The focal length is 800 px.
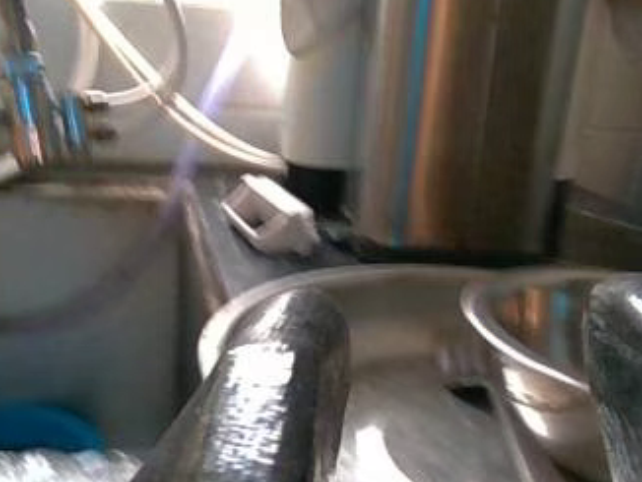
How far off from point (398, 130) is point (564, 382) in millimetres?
226

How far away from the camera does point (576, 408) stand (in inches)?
8.25

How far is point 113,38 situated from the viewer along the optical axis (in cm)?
52.5

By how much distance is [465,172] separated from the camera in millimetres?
407

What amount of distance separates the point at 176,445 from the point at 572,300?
0.229m

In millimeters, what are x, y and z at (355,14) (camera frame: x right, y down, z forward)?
(20, -131, 467)

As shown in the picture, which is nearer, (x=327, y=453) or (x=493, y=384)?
(x=327, y=453)

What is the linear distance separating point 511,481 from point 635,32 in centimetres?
40.6

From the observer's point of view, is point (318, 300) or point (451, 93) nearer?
point (318, 300)

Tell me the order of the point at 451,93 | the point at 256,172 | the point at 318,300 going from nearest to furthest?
1. the point at 318,300
2. the point at 451,93
3. the point at 256,172

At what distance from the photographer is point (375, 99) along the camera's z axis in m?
0.422

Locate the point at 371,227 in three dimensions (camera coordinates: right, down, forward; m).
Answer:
(0.026, -0.007, 0.421)

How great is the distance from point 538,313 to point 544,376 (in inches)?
2.25

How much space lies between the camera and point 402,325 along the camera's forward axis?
29.6 cm

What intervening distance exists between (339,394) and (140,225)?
0.501m

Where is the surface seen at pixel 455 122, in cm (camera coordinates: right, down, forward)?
(6.7, -5.9, 40.1)

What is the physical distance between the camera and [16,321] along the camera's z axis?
565 mm

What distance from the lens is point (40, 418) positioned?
557 mm

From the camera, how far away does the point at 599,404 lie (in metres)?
0.093

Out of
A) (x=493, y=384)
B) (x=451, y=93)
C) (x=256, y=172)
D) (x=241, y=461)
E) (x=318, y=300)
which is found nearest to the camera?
(x=241, y=461)

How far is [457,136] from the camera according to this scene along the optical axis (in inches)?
15.85

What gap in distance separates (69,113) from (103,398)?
0.863 ft

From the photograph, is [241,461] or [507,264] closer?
[241,461]
